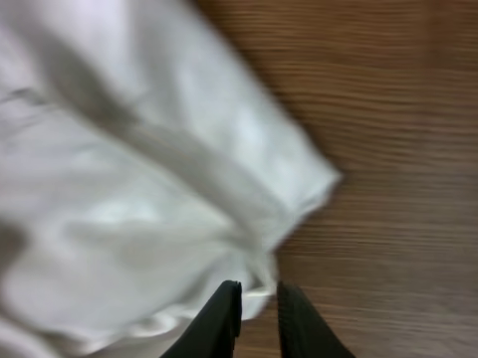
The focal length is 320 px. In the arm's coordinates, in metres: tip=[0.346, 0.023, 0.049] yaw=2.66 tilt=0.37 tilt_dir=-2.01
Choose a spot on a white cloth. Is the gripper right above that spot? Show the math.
White cloth: at (152, 174)
Spot straight below the gripper: (261, 244)
Offset right in the picture ≈ -0.050 m
Offset up in the picture ≈ 0.034 m
Picture right, in the arm's axes = (cos(yaw), sin(yaw)) = (cos(2.66), sin(2.66)) = (-0.886, 0.463)
Picture up, in the arm's axes = (-sin(yaw), cos(yaw)) = (-0.463, -0.886)
Move = offset right × picture right + offset up × picture up = -0.050 × (-0.886, 0.463) + 0.034 × (-0.463, -0.886) = (0.029, -0.053) m
New position = tip + move = (0.346, 0.023) + (0.029, -0.053) = (0.375, -0.030) m
Distance to move = √(0.029² + (-0.053)²) = 0.060 m
Lined up (within 0.02 m)? 0.060 ≥ 0.02, so no
